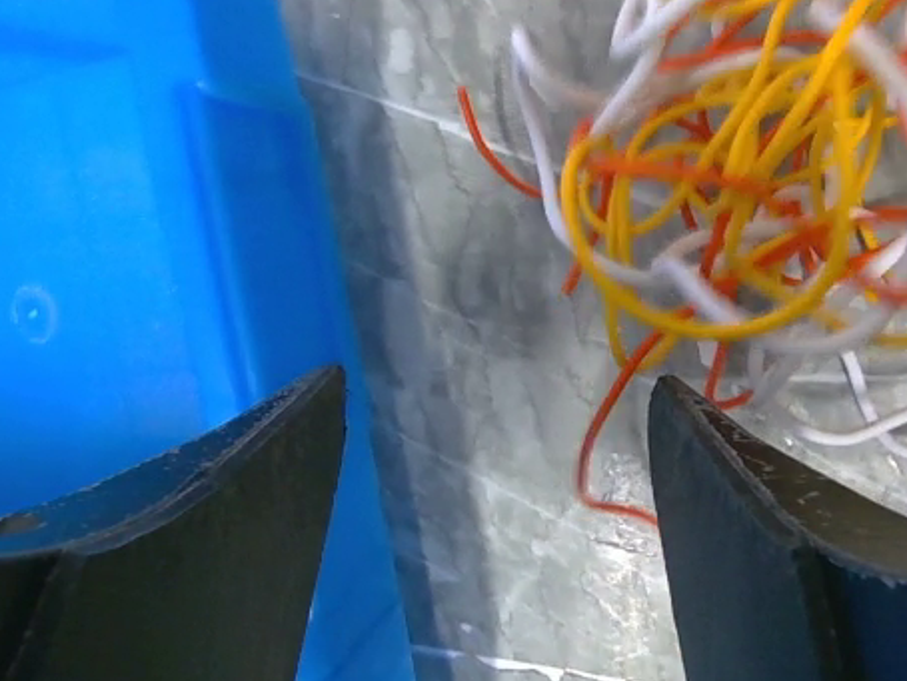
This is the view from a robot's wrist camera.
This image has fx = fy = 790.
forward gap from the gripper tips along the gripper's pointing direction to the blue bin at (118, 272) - 59 mm
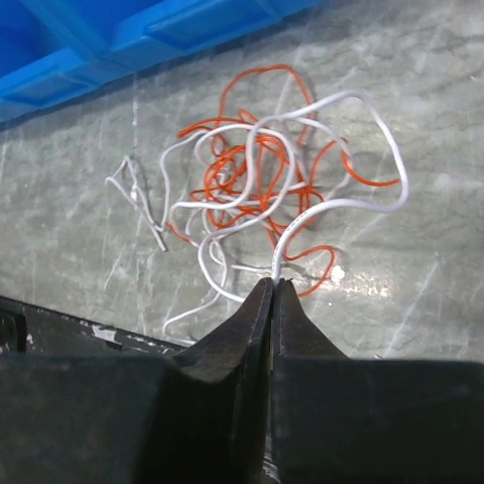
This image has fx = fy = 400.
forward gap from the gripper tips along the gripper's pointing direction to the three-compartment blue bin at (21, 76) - 183 mm
